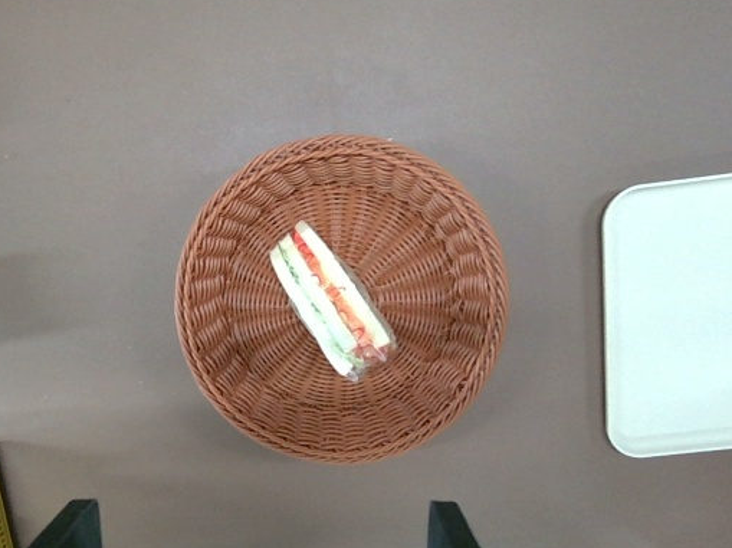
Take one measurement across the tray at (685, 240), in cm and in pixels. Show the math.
True span ≈ 26.4 cm
Edges: (684, 180), (684, 452)
Span in pixels = 452 − 180 = 272 px
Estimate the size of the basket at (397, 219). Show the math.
True span ≈ 28.9 cm
Edges: (176, 299), (506, 299)
Span in pixels = 506 − 176 = 330 px
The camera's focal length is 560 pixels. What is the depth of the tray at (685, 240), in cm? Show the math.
Depth = focal length × true span / span in pixels = 560 × 26.4 / 272 = 54.4 cm
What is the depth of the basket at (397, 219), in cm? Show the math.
Depth = focal length × true span / span in pixels = 560 × 28.9 / 330 = 49.0 cm
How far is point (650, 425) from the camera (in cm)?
55.2
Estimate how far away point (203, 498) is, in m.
0.596
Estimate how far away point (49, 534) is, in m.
0.127
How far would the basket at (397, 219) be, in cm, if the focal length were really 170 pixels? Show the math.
Depth = focal length × true span / span in pixels = 170 × 28.9 / 330 = 14.9 cm
